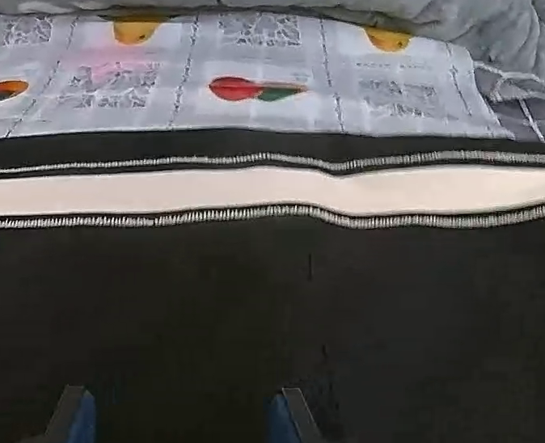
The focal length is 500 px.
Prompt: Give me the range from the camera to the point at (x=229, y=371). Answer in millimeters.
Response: About 192 millimeters.

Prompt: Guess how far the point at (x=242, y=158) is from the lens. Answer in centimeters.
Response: Depth: 28 centimeters.

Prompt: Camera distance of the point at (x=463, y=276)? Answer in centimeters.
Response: Estimated at 24 centimeters.

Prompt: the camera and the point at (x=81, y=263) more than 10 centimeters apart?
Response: yes

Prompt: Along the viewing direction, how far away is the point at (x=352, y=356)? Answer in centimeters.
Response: Roughly 20 centimeters from the viewpoint.

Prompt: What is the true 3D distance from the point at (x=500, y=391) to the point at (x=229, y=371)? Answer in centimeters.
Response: Around 12 centimeters.

